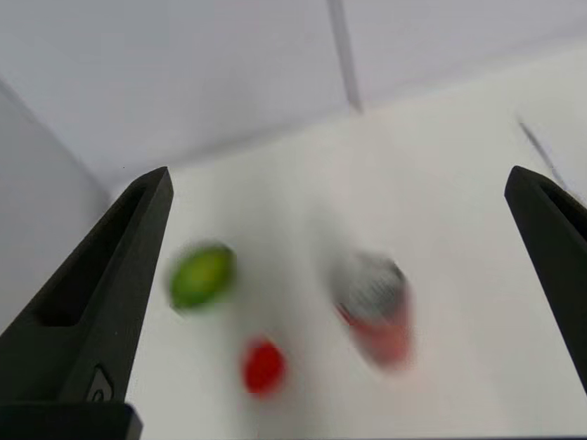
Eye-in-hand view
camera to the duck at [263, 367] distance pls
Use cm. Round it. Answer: 47
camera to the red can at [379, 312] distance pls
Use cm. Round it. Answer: 35
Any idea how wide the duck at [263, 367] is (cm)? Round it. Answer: 4
